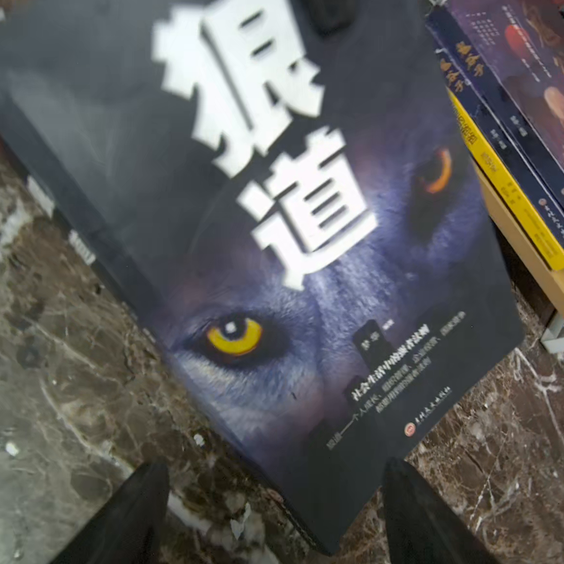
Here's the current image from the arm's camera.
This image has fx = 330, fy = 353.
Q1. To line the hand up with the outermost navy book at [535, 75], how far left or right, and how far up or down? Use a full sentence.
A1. To line the gripper up with the outermost navy book at [535, 75], it should move 0.210 m to the right and 0.114 m up.

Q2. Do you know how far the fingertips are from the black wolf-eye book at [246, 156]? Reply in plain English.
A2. Straight-line range from the fingertips to the black wolf-eye book at [246, 156]: 0.097 m.

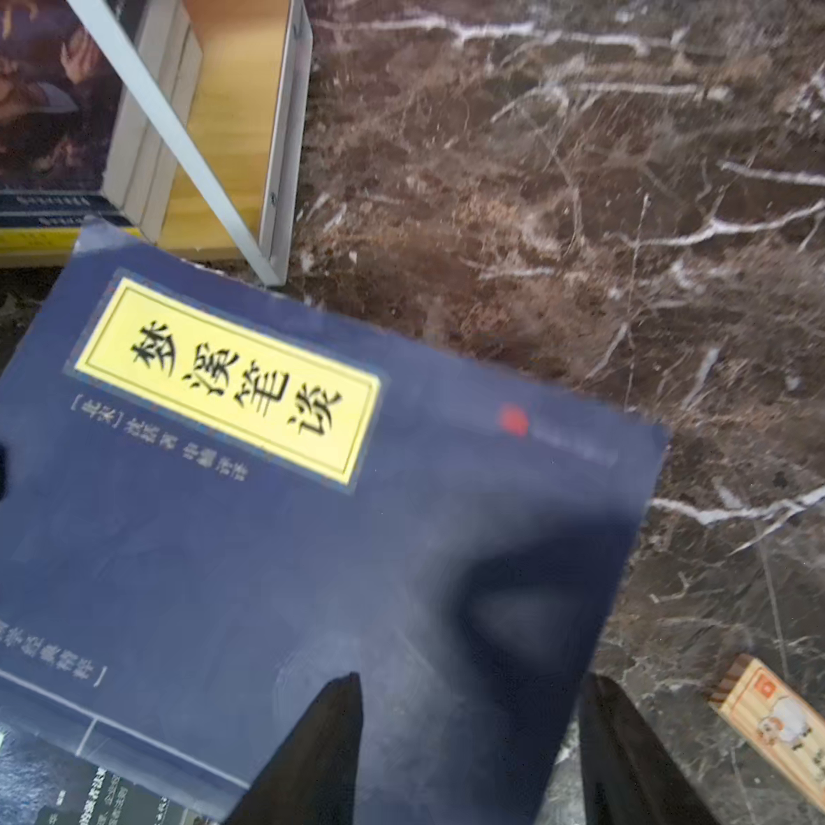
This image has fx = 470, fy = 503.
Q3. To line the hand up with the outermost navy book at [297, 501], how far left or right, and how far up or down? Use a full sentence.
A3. To line the gripper up with the outermost navy book at [297, 501], it should move 0.048 m to the left and 0.008 m up.

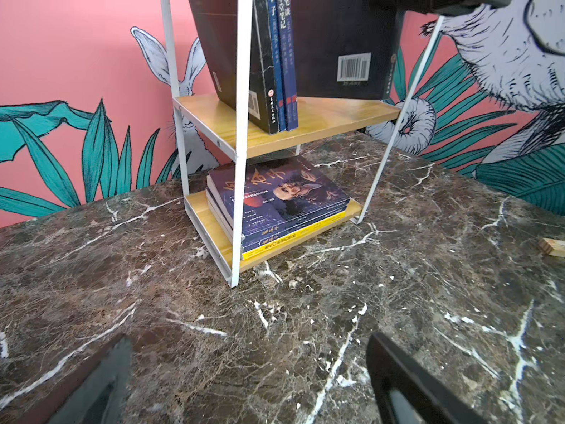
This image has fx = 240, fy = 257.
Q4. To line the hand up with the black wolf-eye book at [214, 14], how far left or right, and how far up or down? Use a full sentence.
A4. To line the gripper up with the black wolf-eye book at [214, 14], it should move 0.030 m to the left and 0.144 m up.

